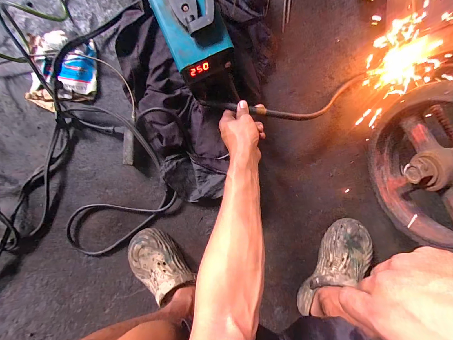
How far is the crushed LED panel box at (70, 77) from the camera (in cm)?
49.0
